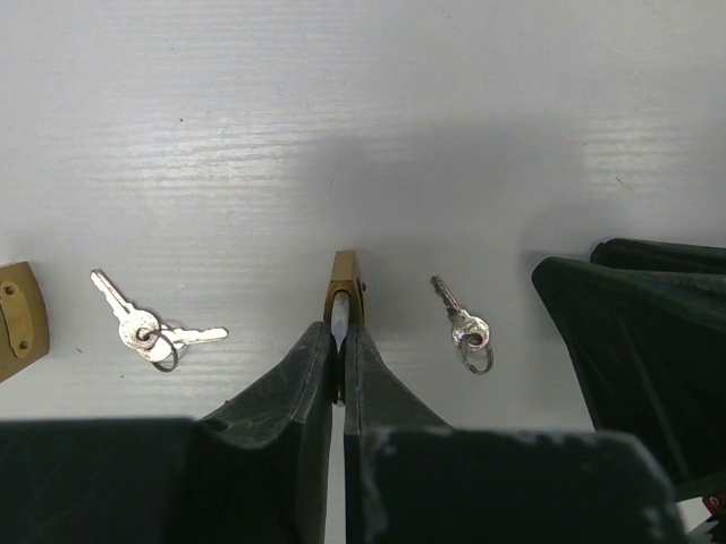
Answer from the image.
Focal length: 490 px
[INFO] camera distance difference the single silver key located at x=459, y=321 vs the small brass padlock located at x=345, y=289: 45 mm
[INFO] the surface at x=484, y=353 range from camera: 198 mm
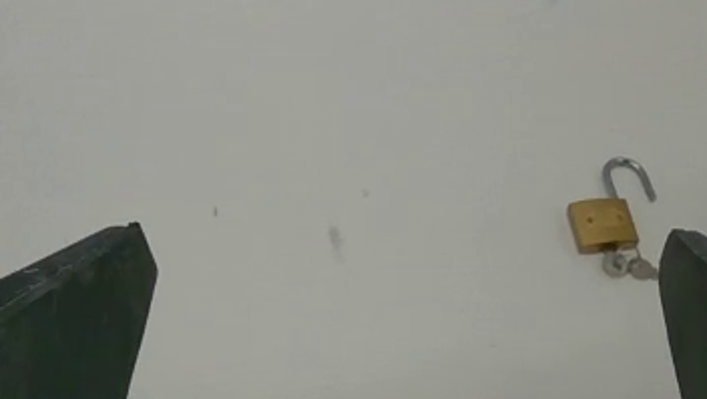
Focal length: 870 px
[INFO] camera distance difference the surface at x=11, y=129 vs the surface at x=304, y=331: 82 mm
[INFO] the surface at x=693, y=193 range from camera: 535 mm
